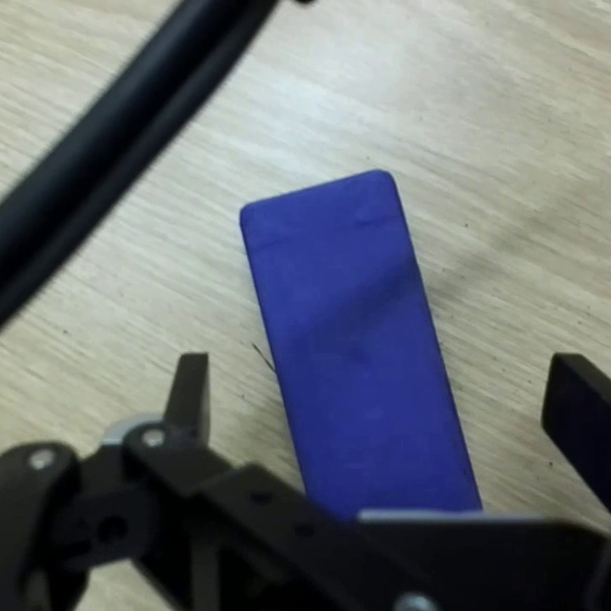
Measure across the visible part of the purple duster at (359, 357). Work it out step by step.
True size ≈ 4.8 cm
Opposite edges: (278, 380), (436, 337)
Size in pixels = √((436 - 278)² + (380 - 337)²) = 164 px
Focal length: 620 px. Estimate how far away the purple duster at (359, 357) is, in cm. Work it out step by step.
Depth = focal length × true size / size in pixels = 620 × 4.8 / 164 = 18.1 cm
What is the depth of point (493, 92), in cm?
21.0
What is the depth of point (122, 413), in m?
0.219
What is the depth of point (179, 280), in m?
0.219
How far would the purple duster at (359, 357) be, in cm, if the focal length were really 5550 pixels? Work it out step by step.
Depth = focal length × true size / size in pixels = 5550 × 4.8 / 164 = 162.4 cm
